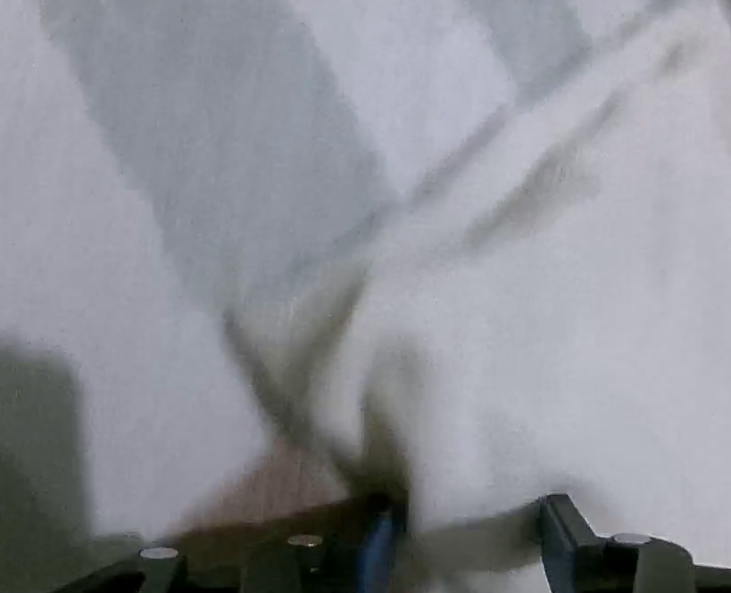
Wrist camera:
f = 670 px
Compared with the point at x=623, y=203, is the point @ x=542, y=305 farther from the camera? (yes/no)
No.
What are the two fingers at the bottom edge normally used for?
They are used to grasp and hold things.
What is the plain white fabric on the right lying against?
Fabric with pale grey and white areas
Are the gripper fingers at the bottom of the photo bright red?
No, they are black.
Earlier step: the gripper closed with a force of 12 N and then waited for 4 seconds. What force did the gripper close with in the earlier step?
12 N
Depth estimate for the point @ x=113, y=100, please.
Roughly 13.1 centimeters.
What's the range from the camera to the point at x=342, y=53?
Roughly 16.8 centimeters.
